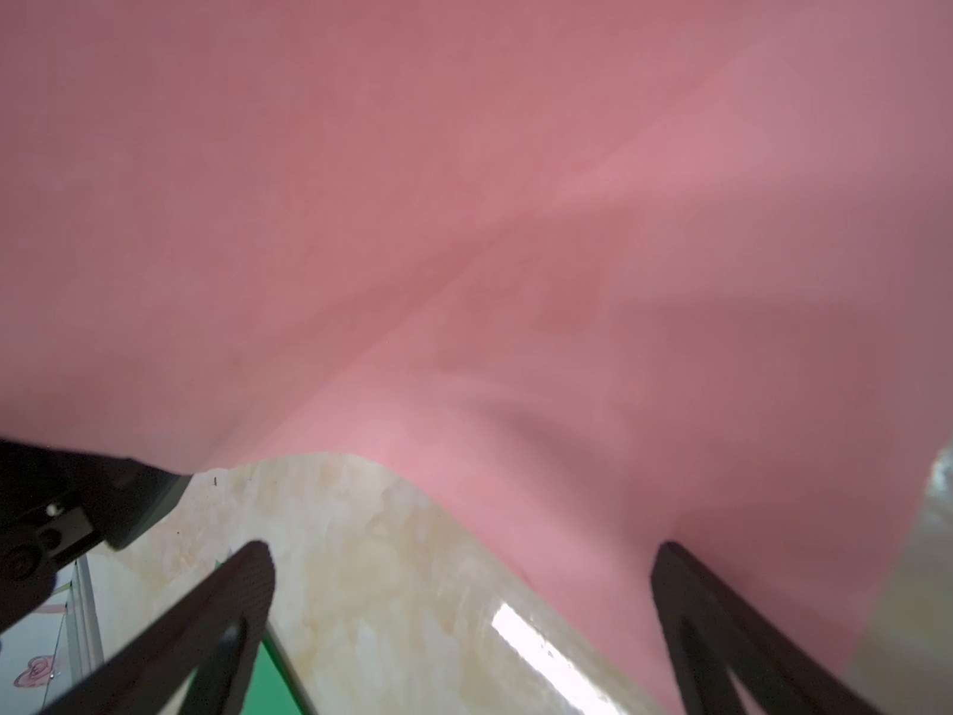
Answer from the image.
### Would the gripper still be short of the pink sheet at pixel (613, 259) after advancing 70 millimetres in the direction it points? Yes or no?
No

### Align with the pink sheet: left or right?
Right

### How much up or down, in gripper terms, separates the jaws' aim from the pink sheet? A rough figure will do.
Up 58 millimetres

